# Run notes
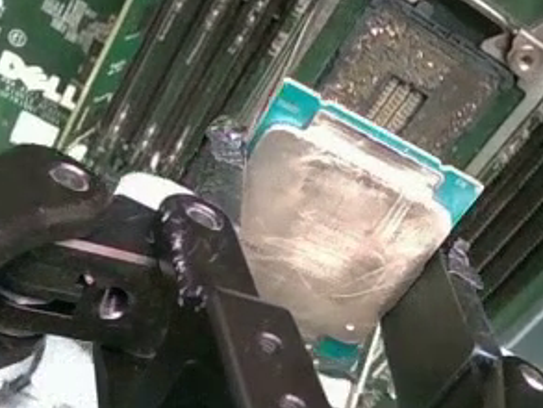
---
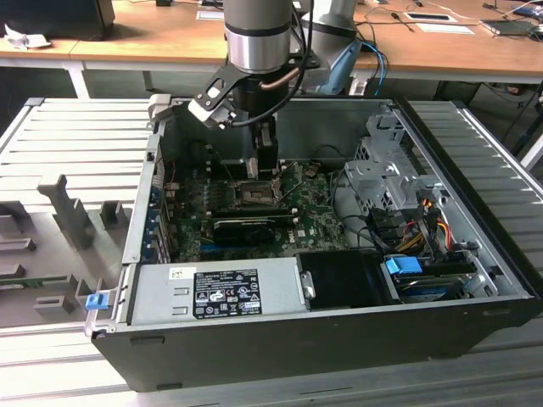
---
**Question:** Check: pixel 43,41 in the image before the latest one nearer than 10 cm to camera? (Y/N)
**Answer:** N

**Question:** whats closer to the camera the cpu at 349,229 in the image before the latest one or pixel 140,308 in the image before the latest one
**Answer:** pixel 140,308 in the image before the latest one

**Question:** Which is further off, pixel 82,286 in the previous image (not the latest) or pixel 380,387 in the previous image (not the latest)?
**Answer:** pixel 380,387 in the previous image (not the latest)

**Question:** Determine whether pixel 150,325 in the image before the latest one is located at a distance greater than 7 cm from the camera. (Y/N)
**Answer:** Y

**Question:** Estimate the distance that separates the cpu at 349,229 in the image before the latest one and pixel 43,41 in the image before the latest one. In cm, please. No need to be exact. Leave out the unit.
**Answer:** 13

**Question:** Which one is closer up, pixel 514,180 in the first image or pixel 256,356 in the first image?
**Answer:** pixel 256,356 in the first image

